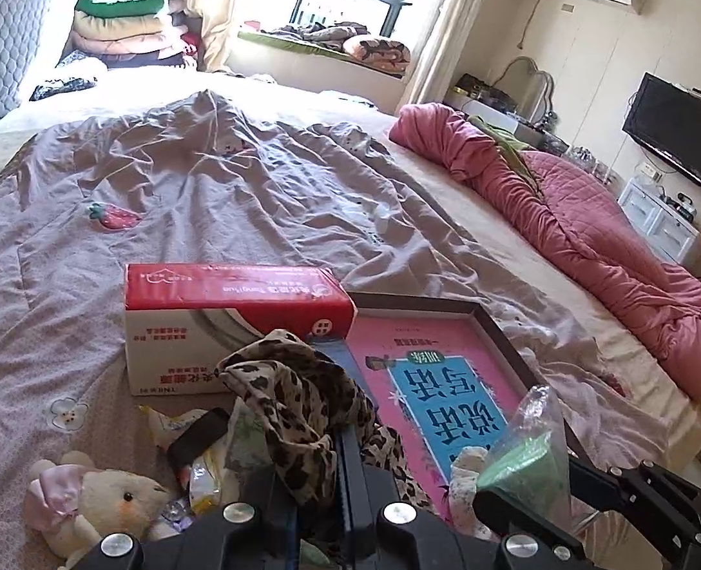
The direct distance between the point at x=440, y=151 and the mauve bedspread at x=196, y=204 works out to 908 millimeters.
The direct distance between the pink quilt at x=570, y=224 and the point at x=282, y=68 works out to 2470 millimeters.
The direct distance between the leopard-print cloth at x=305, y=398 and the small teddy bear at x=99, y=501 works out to 144 millimeters.
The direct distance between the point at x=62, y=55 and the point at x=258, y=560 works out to 1781 millimeters.
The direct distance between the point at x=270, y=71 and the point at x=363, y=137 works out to 2192 millimeters.
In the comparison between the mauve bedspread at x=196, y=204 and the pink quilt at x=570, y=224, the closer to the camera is the mauve bedspread.
